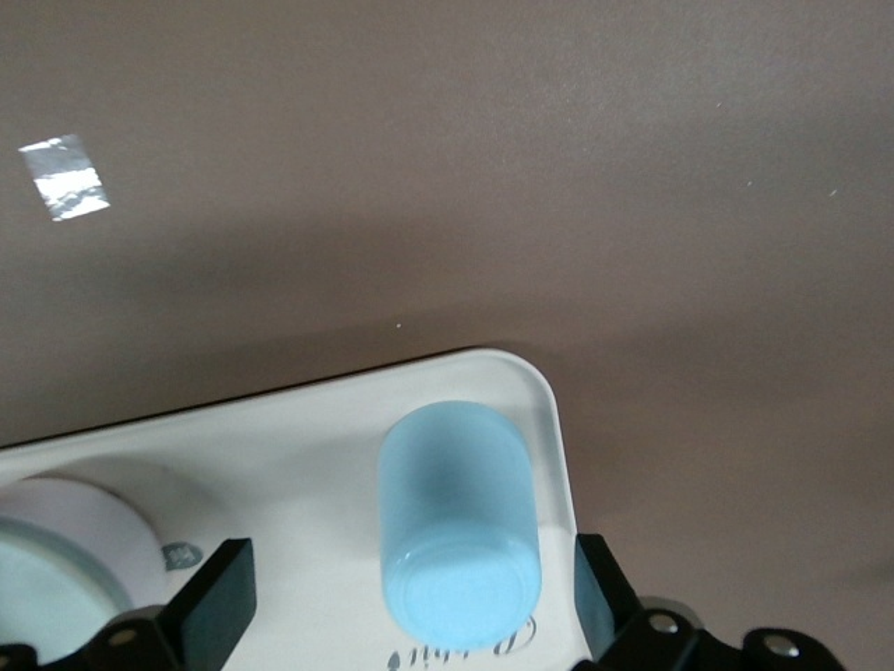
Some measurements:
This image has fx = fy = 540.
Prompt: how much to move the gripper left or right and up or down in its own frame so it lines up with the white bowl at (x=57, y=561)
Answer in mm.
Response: left by 145 mm, down by 29 mm

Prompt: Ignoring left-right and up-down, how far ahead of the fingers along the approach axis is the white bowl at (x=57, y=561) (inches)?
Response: approximately 1.8 in

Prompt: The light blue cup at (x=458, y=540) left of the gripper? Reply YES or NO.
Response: NO

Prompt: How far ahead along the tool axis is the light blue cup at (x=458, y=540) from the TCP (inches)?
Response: approximately 0.7 in

